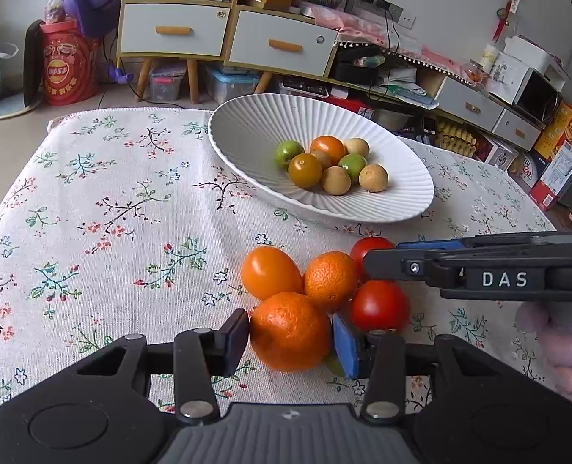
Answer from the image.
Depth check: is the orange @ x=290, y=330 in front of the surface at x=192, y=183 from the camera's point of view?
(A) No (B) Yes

B

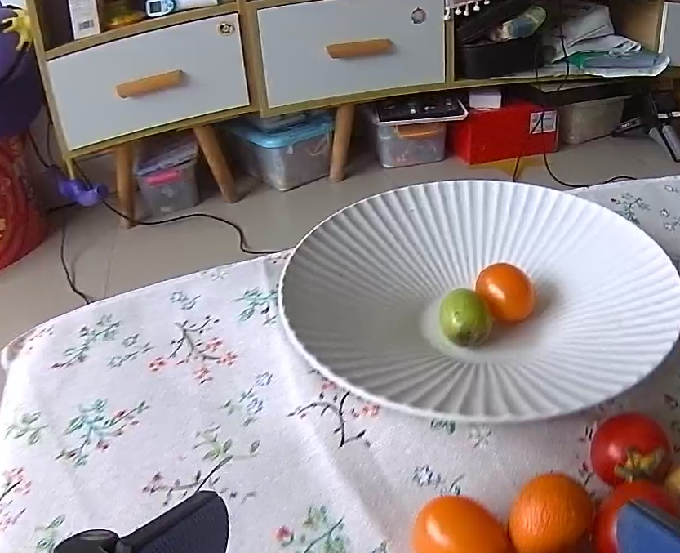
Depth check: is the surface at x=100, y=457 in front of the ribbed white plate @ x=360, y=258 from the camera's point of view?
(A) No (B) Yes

B

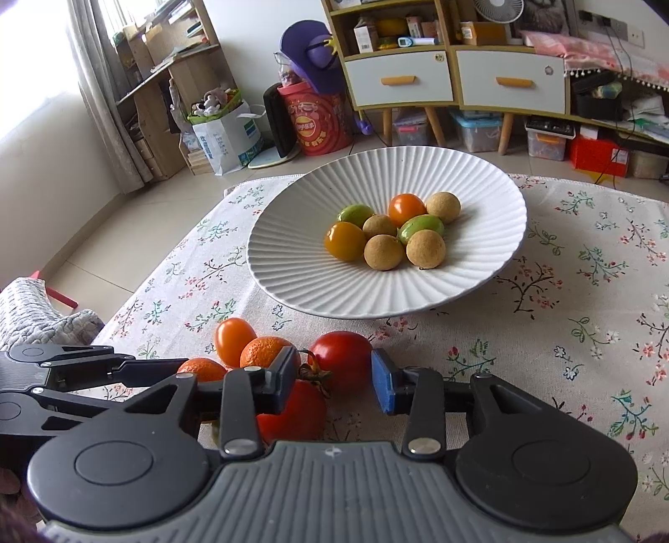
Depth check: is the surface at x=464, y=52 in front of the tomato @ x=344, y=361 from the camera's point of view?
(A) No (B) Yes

A

